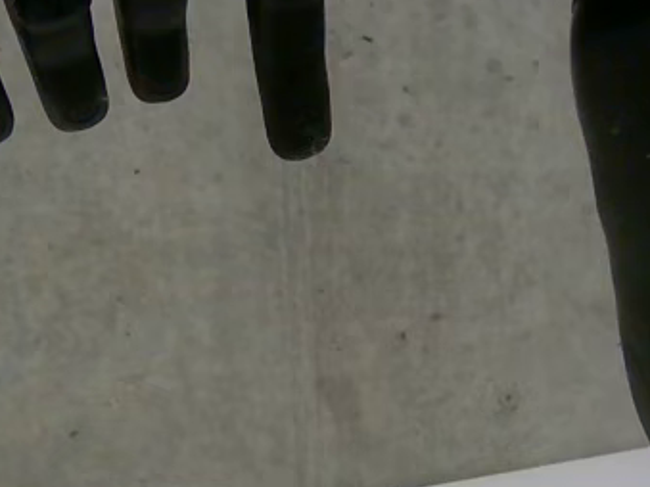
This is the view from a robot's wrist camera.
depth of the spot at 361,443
approx. 70 cm
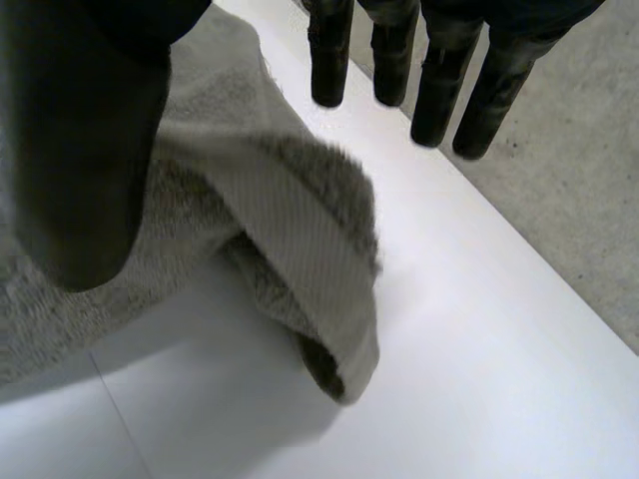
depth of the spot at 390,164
approx. 47 cm
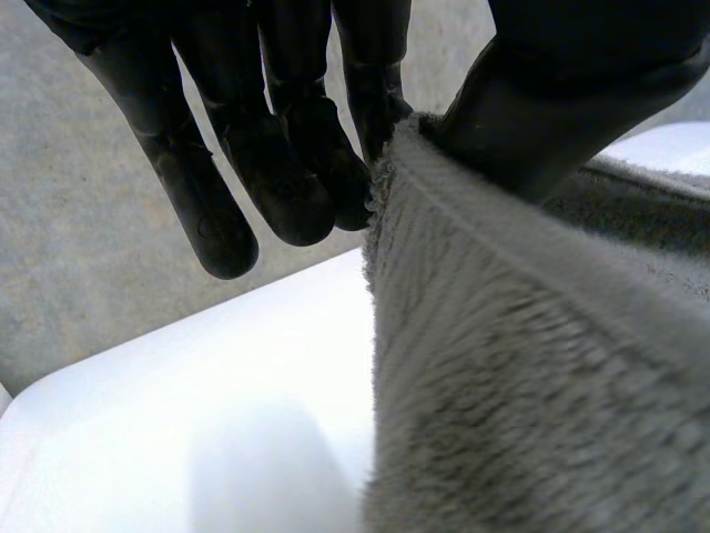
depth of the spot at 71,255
approx. 55 cm
